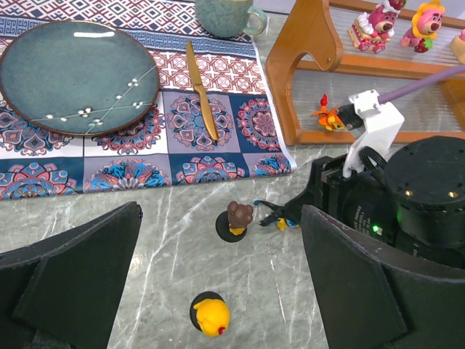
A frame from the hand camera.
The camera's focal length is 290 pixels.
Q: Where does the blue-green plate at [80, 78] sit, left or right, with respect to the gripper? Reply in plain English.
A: With the gripper as reference, the blue-green plate at [80, 78] sits to the left.
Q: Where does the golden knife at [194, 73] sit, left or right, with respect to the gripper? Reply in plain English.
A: With the gripper as reference, the golden knife at [194, 73] sits to the left.
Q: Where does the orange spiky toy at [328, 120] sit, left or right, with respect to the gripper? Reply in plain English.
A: With the gripper as reference, the orange spiky toy at [328, 120] sits to the right.
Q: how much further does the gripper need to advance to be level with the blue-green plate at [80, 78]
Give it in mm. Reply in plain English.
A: Along the tool axis, the blue-green plate at [80, 78] sits beyond the tool tip by 301mm.
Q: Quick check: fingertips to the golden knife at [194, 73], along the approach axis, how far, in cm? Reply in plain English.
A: Measured along the approach axis, the fingertips are short of the golden knife at [194, 73] by 37.5cm.
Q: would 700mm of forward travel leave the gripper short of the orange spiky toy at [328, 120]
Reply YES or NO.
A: NO
